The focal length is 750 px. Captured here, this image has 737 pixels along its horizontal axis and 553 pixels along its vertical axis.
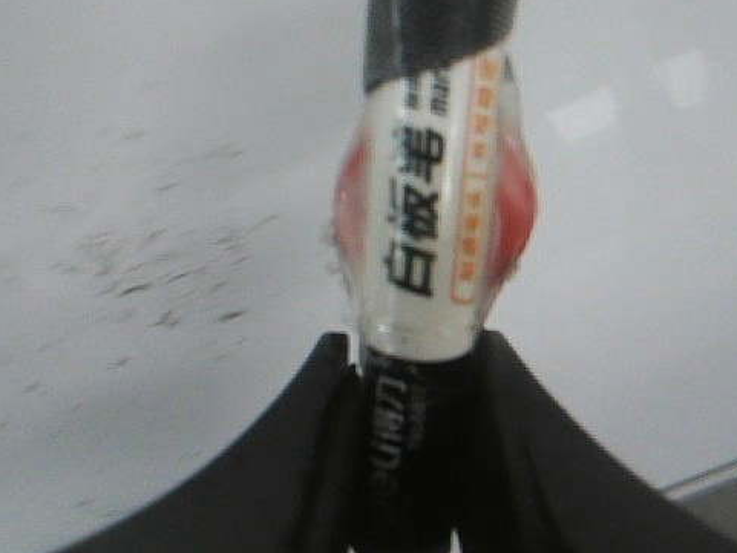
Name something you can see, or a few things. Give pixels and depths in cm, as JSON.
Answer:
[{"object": "marker pen", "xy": [437, 221], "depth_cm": 8.8}, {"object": "whiteboard", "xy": [109, 66], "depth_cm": 18.6}]

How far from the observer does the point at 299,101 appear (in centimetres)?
20.2

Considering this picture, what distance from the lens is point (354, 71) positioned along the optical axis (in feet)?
0.655

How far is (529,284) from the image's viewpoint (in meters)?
0.267

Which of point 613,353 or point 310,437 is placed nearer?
point 310,437

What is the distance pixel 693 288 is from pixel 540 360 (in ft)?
0.215

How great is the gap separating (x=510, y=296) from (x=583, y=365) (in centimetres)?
5.8

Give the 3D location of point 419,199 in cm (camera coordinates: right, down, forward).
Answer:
(0.6, -0.9, 8.7)

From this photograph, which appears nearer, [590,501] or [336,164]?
[590,501]

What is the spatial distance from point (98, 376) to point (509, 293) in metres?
0.140

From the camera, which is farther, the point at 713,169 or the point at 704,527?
the point at 713,169

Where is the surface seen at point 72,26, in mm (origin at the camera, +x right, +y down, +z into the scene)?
(-69, -59, 178)

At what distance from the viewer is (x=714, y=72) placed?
22.4 cm

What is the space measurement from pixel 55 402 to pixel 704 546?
0.232 meters

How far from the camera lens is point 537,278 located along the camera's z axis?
0.266m

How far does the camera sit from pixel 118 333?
0.243 m

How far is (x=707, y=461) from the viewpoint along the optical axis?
1.231ft

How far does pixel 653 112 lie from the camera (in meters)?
0.228
